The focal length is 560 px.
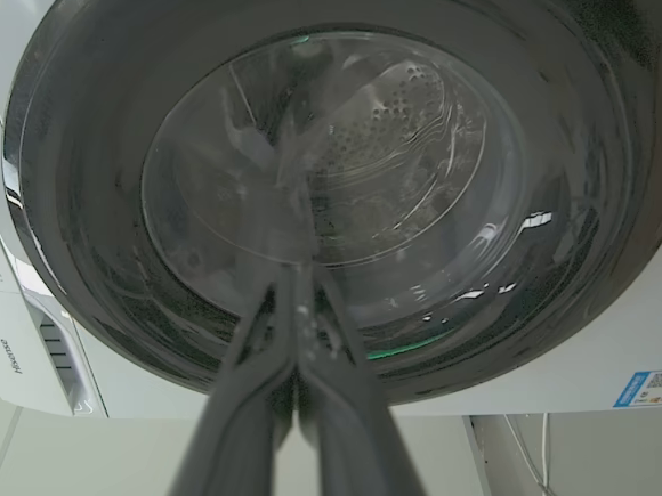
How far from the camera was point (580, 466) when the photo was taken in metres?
1.01

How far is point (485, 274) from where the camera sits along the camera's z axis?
502 mm

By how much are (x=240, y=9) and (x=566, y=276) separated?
1.090ft

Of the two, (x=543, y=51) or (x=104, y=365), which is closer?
(x=543, y=51)

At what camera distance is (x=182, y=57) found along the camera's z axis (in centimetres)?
32.5

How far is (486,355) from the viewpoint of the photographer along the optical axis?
0.53 metres

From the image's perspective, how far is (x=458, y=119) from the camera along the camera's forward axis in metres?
0.43

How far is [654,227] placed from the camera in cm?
43.9

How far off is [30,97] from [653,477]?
0.90 metres

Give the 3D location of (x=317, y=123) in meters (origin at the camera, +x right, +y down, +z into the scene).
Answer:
(-0.011, -0.098, 0.442)

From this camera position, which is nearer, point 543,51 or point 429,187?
point 543,51

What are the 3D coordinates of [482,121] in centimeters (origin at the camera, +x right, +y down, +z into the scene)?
(10.8, -9.1, 41.4)

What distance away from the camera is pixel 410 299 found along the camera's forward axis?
0.54 m

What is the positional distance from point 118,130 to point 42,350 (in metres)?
0.31

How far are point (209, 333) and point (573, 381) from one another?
1.274 feet

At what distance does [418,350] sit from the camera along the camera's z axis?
0.55 m

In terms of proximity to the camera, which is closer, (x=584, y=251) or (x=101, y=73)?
(x=101, y=73)

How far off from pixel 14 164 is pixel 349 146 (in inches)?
9.84

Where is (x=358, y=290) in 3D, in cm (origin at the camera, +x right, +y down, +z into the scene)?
(2.6, 4.1, 54.6)

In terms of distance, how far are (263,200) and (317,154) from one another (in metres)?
0.06

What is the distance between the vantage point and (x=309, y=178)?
478 millimetres
